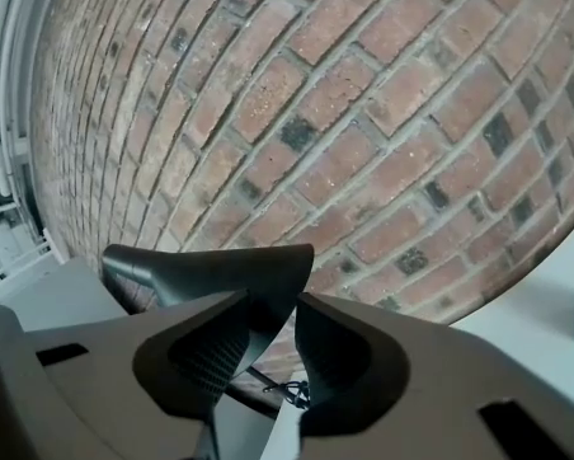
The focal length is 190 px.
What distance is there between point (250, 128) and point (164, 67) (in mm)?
186

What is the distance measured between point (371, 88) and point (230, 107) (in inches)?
6.89

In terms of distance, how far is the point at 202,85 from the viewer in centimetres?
20.4

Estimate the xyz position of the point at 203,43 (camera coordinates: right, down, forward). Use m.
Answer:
(-0.113, -0.247, 0.173)

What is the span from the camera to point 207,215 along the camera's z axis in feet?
1.01

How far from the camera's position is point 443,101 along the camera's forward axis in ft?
0.48

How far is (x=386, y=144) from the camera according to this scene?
190 millimetres

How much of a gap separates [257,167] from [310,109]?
0.10m

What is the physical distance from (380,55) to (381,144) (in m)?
0.10

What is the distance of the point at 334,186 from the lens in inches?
9.06

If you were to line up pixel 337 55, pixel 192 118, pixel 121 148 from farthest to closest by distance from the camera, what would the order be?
1. pixel 121 148
2. pixel 192 118
3. pixel 337 55

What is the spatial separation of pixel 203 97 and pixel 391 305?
0.43 meters

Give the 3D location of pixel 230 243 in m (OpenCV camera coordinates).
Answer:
(-0.096, 0.024, 0.323)

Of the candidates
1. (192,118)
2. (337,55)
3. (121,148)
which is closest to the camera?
(337,55)

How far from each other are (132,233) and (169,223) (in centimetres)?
17.4

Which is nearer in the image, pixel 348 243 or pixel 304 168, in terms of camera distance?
pixel 304 168

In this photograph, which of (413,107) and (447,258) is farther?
(447,258)

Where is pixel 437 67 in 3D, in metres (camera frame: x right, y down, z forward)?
(0.167, -0.164, 0.132)

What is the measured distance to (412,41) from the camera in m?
0.12

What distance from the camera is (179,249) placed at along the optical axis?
37.6cm

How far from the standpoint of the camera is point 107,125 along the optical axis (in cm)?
28.0

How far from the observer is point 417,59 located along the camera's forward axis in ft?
0.44

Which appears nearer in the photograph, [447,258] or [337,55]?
[337,55]
